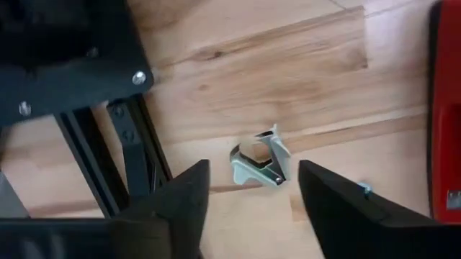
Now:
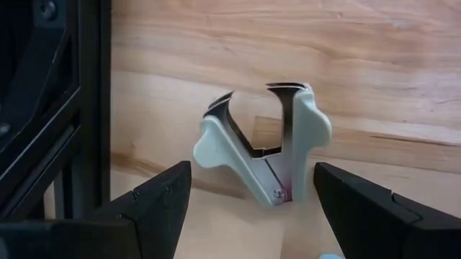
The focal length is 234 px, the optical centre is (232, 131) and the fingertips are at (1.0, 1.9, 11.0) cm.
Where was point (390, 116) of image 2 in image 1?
[319, 123]
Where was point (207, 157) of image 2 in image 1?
[240, 178]
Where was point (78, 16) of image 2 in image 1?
[142, 131]
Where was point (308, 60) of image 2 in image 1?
[270, 109]
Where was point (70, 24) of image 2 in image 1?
[142, 138]
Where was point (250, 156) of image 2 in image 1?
[258, 169]
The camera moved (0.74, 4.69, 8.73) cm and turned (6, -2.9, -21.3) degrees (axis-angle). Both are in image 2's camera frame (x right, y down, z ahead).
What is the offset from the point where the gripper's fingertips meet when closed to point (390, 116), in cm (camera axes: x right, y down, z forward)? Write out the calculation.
In image 1: (319, 123)
Lens distortion: small
Corrected for the turn = (319, 123) rotated by (-6, 2.9, 21.3) degrees = (326, 182)
Disparity in y = 182 − 116 = 66 px
Pixels from centre = 182 − 131 = 51 px
Depth = (focal length × move down − pixels from centre × move ahead) ÷ disparity = (234 × 4.69 − 51 × 8.73) ÷ 66 = (1097.46 − 445.23) ÷ 66 = 652.23 ÷ 66 = 9.9 cm
Right of the camera = (x − centre x) × depth ÷ focal length = (390 − 232) × 9.9 ÷ 234 = 6.7 cm
Down from the camera = (y − centre y) × depth ÷ focal length = (116 − 131) × 9.9 ÷ 234 = -0.6 cm
From the fingertips = (right, down, depth) − fingertips = (6.7, -0.6, 9.9) − (1.0, 1.9, 11.0) = (5.7, -2.5, -1.1) cm
Between the fingers? no
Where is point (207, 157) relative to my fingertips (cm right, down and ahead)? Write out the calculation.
In image 1: (240, 178)
Lens distortion: small
Corrected for the turn = (240, 178) rotated by (-6, 2.9, 21.3) degrees = (229, 206)
Disparity in y = 206 − 157 = 49 px
Pixels from centre = 206 − 131 = 75 px
Depth = (focal length × move down − pixels from centre × move ahead) ÷ disparity = (234 × 4.69 − 75 × 8.73) ÷ 49 = (1097.46 − 654.75) ÷ 49 = 442.71 ÷ 49 = 9.0 cm
Right of the camera = (x − centre x) × depth ÷ focal length = (207 − 232) × 9.0 ÷ 234 = -1.0 cm
Down from the camera = (y − centre y) × depth ÷ focal length = (157 − 131) × 9.0 ÷ 234 = 1.0 cm
From the fingertips = (right, down, depth) − fingertips = (-1.0, 1.0, 9.0) − (1.0, 1.9, 11.0) = (-2.0, -0.9, -2.0) cm
Between the fingers? maybe
